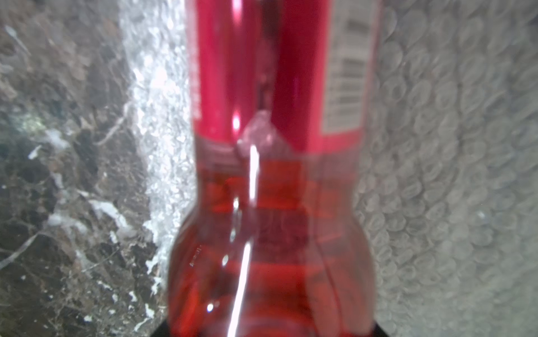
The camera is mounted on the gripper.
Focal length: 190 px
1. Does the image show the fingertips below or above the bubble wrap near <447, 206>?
below
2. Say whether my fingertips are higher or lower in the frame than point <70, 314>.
higher
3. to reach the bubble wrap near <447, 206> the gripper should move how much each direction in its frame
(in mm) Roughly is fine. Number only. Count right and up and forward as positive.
(+90, +29, +15)
